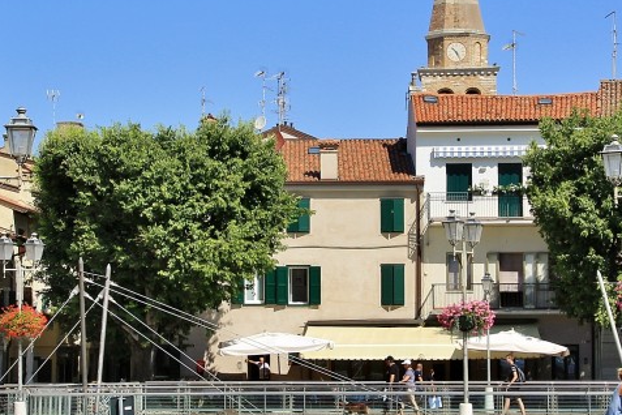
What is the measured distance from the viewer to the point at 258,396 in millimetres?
38195

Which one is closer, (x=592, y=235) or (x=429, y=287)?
(x=592, y=235)

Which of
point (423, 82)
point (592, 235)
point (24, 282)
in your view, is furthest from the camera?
point (423, 82)

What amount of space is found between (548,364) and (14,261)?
20242mm

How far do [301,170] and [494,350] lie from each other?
58.8 feet

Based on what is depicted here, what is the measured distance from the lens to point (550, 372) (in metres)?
57.7

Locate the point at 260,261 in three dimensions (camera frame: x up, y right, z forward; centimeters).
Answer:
(-187, -175, 5247)

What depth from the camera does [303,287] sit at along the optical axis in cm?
5970

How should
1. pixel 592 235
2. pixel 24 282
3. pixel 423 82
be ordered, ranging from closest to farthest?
pixel 592 235 < pixel 24 282 < pixel 423 82

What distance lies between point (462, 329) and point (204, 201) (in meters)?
18.6

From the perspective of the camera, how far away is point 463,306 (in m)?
38.9

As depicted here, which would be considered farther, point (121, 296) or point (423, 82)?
point (423, 82)

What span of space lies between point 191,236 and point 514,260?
13.8m

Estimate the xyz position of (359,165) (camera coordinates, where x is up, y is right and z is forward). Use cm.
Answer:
(171, 195, 6129)

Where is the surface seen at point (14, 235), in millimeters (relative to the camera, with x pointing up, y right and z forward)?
(-1065, -11299, 58216)

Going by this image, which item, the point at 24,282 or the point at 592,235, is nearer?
the point at 592,235

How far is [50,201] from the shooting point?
5306 centimetres

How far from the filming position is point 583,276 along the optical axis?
4951 cm

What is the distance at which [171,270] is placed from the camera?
51.0 m

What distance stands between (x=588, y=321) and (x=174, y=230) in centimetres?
1562

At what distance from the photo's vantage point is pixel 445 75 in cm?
7882

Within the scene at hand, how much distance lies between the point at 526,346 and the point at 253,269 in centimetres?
1114

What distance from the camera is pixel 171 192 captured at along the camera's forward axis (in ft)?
169
